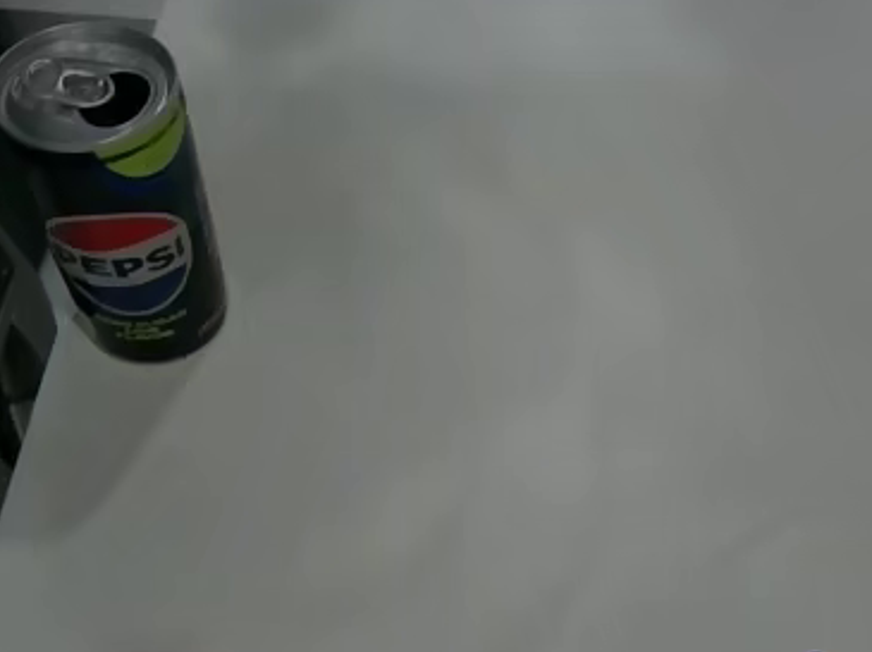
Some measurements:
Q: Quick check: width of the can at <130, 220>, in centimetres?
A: Around 4.6 centimetres, I'd say.
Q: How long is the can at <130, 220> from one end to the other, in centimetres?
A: I'd guess 10.8 centimetres.
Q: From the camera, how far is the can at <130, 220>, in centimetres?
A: The camera is 26.7 centimetres from the can at <130, 220>.
